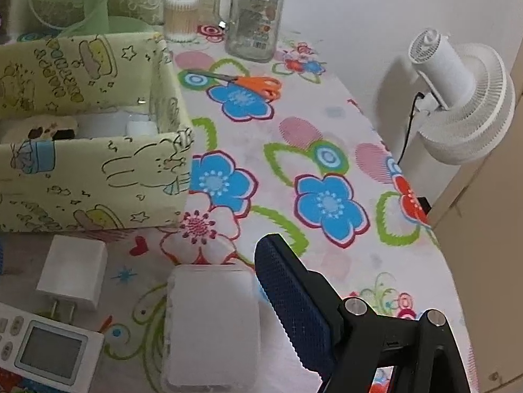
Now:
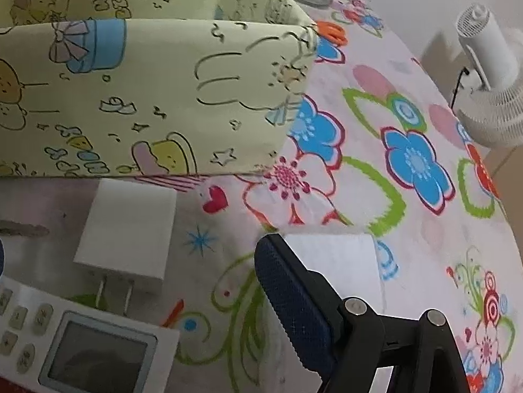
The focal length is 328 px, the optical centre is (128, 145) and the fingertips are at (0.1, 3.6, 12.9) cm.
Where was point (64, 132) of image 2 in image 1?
[28, 205]
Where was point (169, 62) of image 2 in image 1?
[85, 165]
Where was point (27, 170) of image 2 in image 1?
[7, 228]
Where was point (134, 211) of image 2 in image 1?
[74, 257]
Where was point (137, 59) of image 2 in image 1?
[64, 165]
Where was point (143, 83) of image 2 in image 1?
[71, 177]
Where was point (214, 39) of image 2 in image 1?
[111, 150]
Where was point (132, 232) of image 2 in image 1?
[72, 270]
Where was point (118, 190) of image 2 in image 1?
[64, 244]
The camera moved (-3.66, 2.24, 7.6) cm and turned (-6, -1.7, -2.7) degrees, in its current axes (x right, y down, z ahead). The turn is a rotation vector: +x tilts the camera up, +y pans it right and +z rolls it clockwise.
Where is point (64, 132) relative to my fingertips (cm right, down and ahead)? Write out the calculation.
Same point in image 1: (28, 205)
Lens distortion: too large to triangulate
Depth ≈ 15.4 cm
Right of the camera = (x − centre x) × depth / focal length = (64 − 128) × 15.4 / 328 = -3.0 cm
Down from the camera = (y − centre y) × depth / focal length = (132 − 145) × 15.4 / 328 = -0.6 cm
Offset = (right, down, depth) − fingertips = (-3.0, -0.6, 15.4) − (0.1, 3.6, 12.9) = (-3.1, -4.2, 2.5) cm
Is that point where the fingertips would close? no
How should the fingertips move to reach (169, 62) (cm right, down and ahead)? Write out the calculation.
Same point in image 1: (85, 165)
Lens distortion: small
Without the rotation = (85, 165) rotated by (6, 1.7, 2.7) degrees = (95, 129)
Shift in x = 95 − 169 = -74 px
Pixels from centre = 95 − 128 = -33 px
Depth = (focal length × move right − pixels from centre × move ahead) / shift = (328 × (-3.66) − (-33) × 7.6) / (-74) = (-1200.48 − (-250.8)) / (-74) = -949.68 / (-74) = 12.8 cm
Right of the camera = (x − centre x) × depth / focal length = (169 − 128) × 12.8 / 328 = 1.6 cm
Down from the camera = (y − centre y) × depth / focal length = (62 − 145) × 12.8 / 328 = -3.2 cm
Offset = (right, down, depth) − fingertips = (1.6, -3.2, 12.8) − (0.1, 3.6, 12.9) = (1.5, -6.8, -0.1) cm
Is that point where the fingertips would close? no
